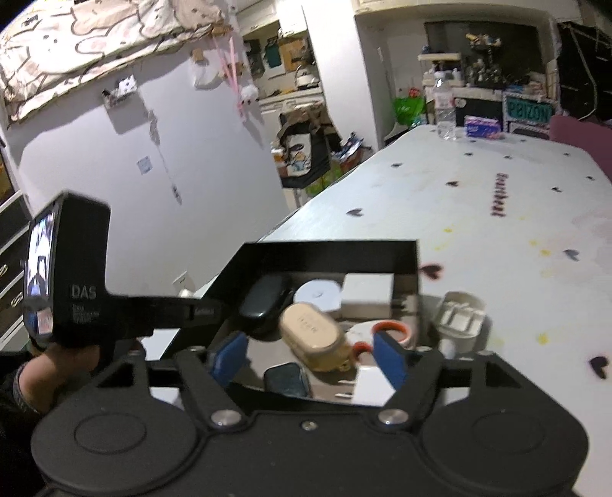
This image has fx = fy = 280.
How far into the scene is the point at (400, 242), counting from the camera? 10.7 inches from the camera.
Camera distance of the point at (373, 112)? Around 76.8 inches.
how much further is the point at (184, 47) than the point at (456, 281) from the cam I'd say 20.6 inches.
the point at (260, 319) further from lens than the point at (214, 209)
Yes or no? no
I need the actual distance from the point at (321, 221) to the point at (184, 47), not the on-screen one. ~41.0 inches
distance from the point at (456, 281) to the point at (214, 209)? Approximately 44.0 inches.
What is the distance between the camera and the point at (321, 221)? I'd say 18.8 inches.
Not the pixel distance, the real one: how far is the point at (400, 242) from the point at (373, 112)? Estimated: 81.7 inches.
